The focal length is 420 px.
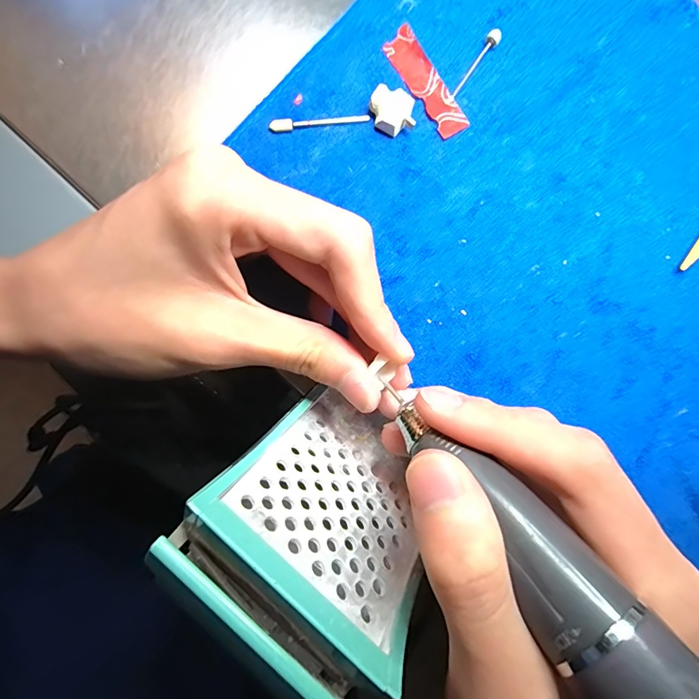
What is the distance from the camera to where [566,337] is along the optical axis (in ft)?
0.627

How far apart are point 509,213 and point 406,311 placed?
70 mm

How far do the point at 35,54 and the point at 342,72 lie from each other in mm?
155

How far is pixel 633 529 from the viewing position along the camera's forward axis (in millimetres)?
107

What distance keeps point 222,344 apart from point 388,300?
84 millimetres

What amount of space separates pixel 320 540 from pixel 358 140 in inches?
7.01

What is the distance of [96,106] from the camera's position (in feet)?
0.688

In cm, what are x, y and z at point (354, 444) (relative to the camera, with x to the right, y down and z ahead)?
(0.2, 4.0, 17.6)

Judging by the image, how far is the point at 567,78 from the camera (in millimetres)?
210

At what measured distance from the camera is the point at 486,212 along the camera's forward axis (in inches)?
7.85

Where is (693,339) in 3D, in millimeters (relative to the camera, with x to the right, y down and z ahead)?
(159, -4, 192)

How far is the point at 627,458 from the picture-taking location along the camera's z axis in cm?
18.4

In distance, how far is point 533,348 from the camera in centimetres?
19.1

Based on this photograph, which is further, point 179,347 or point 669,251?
point 669,251

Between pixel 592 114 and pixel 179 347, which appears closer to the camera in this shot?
pixel 179 347

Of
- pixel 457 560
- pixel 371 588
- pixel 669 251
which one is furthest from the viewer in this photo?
pixel 669 251

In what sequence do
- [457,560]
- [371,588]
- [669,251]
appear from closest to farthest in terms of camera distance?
[457,560] < [371,588] < [669,251]

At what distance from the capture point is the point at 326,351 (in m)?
0.146

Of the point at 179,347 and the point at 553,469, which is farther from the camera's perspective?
the point at 179,347

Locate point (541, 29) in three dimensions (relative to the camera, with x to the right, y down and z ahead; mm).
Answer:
(100, -167, 216)

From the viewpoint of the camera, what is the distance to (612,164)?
0.204 metres

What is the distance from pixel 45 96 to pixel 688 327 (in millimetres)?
331

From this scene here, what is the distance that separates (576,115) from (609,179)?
0.121 feet
